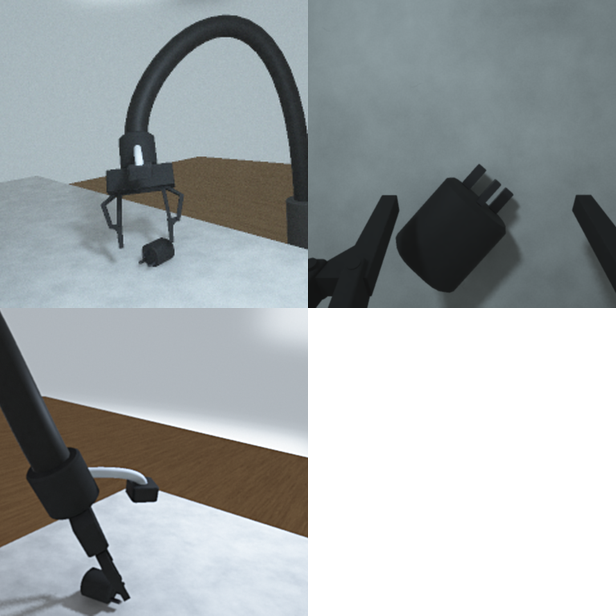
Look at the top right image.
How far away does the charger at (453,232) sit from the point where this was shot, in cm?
13.2

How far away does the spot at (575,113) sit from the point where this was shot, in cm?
16.8

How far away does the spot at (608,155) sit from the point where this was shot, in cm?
16.7

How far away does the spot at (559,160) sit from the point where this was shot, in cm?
16.9

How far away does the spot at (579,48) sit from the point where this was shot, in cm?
16.8

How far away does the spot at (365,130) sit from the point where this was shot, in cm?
17.7

